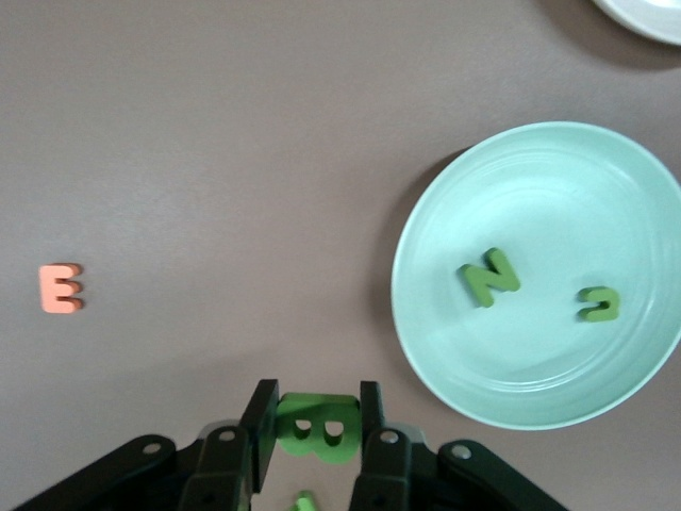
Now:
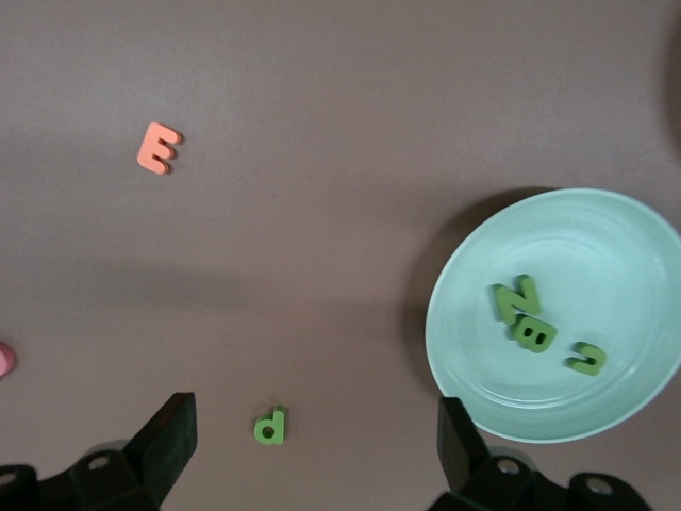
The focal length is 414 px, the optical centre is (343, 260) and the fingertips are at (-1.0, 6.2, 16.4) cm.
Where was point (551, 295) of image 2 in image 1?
[527, 255]
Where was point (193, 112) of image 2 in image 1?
[78, 238]
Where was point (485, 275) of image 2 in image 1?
[447, 260]
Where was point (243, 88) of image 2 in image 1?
[115, 193]
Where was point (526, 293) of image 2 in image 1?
[498, 268]
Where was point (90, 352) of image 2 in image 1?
out of view
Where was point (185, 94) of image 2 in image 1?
[63, 224]
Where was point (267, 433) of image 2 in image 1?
out of view
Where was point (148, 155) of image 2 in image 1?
[52, 300]
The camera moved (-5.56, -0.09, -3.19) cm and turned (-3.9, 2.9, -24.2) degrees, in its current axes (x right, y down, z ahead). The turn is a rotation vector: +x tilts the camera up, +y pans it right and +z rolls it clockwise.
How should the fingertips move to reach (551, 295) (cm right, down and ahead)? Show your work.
Same point in image 1: (527, 255)
Lens distortion: small
With the camera's turn undone = (527, 255) rotated by (3.9, -2.9, 24.2) degrees = (495, 298)
Disparity in x = 495 − 551 = -56 px
Pixels from centre = 495 − 343 = 152 px
Depth = (focal length × move right − pixels from centre × move ahead) / disparity = (414 × (-5.56) − 152 × (-3.19)) / (-56) = (-2301.84 − (-484.88)) / (-56) = -1816.96 / (-56) = 32.4 cm
Right of the camera ≈ 16.4 cm
Down from the camera ≈ 2.8 cm
From the fingertips = (right, down, depth) − fingertips = (16.4, 2.8, 32.4) − (-1.0, 6.2, 16.4) = (17.4, -3.4, 16.0) cm
Would the fingertips close on that exact spot? no
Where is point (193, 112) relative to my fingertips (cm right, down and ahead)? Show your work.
Same point in image 1: (78, 238)
Lens distortion: small
With the camera's turn undone = (78, 238) rotated by (3.9, -2.9, 24.2) degrees = (84, 92)
Disparity in x = 84 − 193 = -109 px
Pixels from centre = 84 − 343 = -259 px
Depth = (focal length × move right − pixels from centre × move ahead) / disparity = (414 × (-5.56) − (-259) × (-3.19)) / (-109) = (-2301.84 − 826.21) / (-109) = -3128.05 / (-109) = 28.7 cm
Right of the camera = (x − centre x) × depth / focal length = (193 − 343) × 28.7 / 414 = -10.4 cm
Down from the camera = (y − centre y) × depth / focal length = (112 − 260) × 28.7 / 414 = -10.3 cm
From the fingertips = (right, down, depth) − fingertips = (-10.4, -10.3, 28.7) − (-1.0, 6.2, 16.4) = (-9.4, -16.5, 12.3) cm
Would the fingertips close on that exact spot? no
